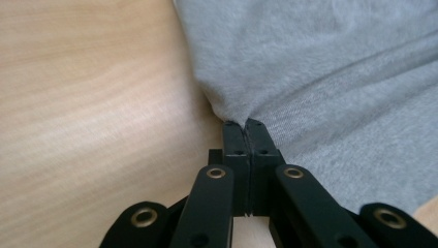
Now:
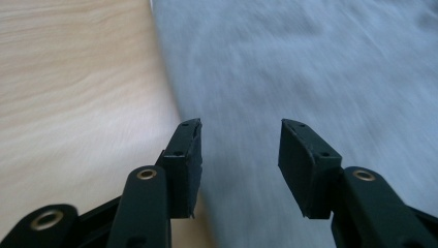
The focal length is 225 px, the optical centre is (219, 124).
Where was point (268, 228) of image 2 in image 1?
hidden
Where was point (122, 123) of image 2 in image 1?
[154, 119]
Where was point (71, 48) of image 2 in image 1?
[88, 35]
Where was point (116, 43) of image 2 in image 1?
[137, 32]
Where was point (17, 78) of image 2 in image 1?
[29, 67]
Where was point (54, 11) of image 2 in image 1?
out of view
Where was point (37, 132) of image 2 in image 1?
[62, 129]
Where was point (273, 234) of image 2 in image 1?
hidden
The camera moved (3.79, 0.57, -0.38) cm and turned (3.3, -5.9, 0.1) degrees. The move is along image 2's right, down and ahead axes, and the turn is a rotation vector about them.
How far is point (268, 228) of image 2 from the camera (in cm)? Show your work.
Same point in image 1: hidden, so can't triangulate
Depth ≈ 11.1 cm
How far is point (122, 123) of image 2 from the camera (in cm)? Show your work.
Same point in image 1: (154, 119)
Lens distortion: small
Without the rotation = (154, 119) rotated by (-3.3, 5.9, -0.1) degrees = (178, 132)
Parallax in x = 178 - 122 = 56 px
Pixels from centre = 178 - 219 = -41 px
Depth = (focal length × move right - pixels from centre × move ahead) / parallax = (225 × 3.79 - (-41) × (-0.38)) / 56 = (852.75 - 15.58) / 56 = 837.17 / 56 = 14.9 cm
